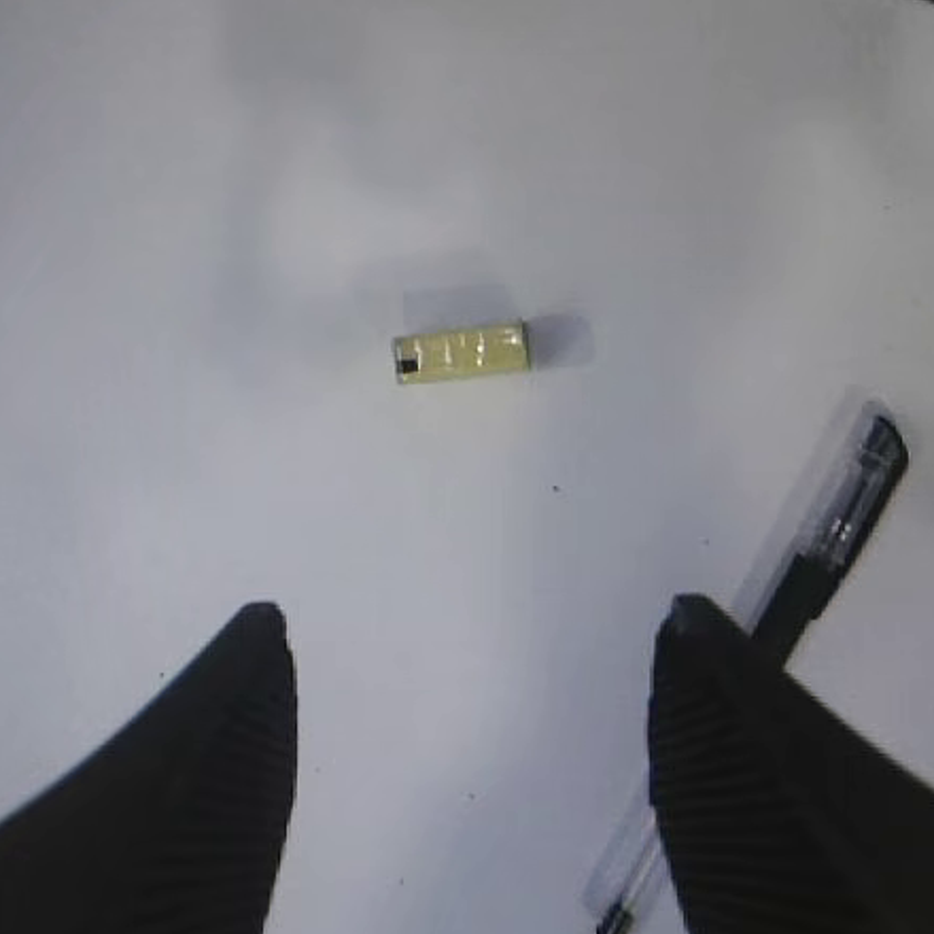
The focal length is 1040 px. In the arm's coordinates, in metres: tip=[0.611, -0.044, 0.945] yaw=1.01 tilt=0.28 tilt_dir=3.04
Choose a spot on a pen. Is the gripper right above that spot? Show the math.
Pen: at (826, 552)
Where the gripper would land: (526, 408)
Gap right in the image ~ 0.073 m
Gap up in the image ~ -0.032 m
Image right, in the arm's axes = (cos(yaw), sin(yaw)) = (cos(1.01), sin(1.01)) = (0.532, 0.847)
Image up, in the arm's axes = (-sin(yaw), cos(yaw)) = (-0.847, 0.532)
Move = gap right * image right + gap up * image up = 0.073 * (0.532, 0.847) + (-0.032) * (-0.847, 0.532) = (0.066, 0.045) m
Goal = tip + move = (0.611, -0.044) + (0.066, 0.045) = (0.677, 0.001) m
Distance to move = sqrt(0.066**2 + 0.045**2) = 0.080 m
Lined up (within 0.02 m)? 0.080 >= 0.02, so no
